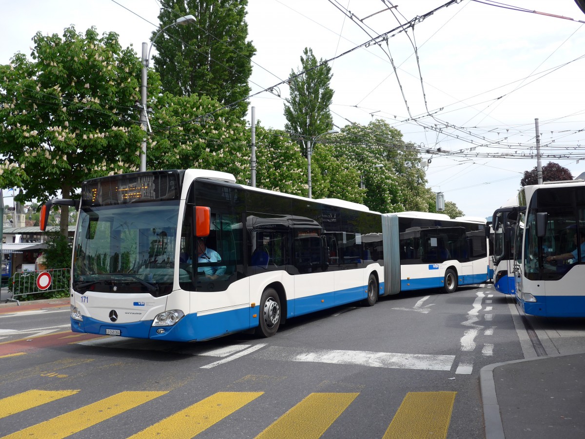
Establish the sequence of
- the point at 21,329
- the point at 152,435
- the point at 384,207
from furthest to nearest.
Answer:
the point at 384,207, the point at 21,329, the point at 152,435

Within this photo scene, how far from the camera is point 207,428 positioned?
5.06m

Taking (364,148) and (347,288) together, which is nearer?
(347,288)

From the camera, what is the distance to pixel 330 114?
4522cm

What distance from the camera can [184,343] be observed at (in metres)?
9.87

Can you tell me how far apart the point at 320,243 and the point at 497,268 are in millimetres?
7038

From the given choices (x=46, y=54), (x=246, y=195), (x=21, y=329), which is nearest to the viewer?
(x=246, y=195)

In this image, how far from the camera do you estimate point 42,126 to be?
62.7ft

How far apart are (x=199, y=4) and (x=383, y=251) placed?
25.5 meters

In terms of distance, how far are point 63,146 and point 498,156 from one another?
17702 millimetres

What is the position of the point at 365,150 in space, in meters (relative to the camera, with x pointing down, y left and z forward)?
(-6.71, -7.19, 54.50)

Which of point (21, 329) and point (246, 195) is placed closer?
point (246, 195)

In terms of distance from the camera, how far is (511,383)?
6121 mm

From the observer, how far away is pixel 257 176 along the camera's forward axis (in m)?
32.6

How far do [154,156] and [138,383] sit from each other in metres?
16.7

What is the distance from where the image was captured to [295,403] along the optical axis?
231 inches

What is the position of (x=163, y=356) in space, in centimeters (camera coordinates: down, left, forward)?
(213, 201, 865)

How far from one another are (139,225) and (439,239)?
1446cm

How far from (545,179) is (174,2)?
3226cm

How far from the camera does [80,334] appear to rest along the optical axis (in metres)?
10.8

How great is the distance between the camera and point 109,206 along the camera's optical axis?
29.1 ft

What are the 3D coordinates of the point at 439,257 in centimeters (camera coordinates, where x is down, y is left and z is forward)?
(140, -546, 2059)
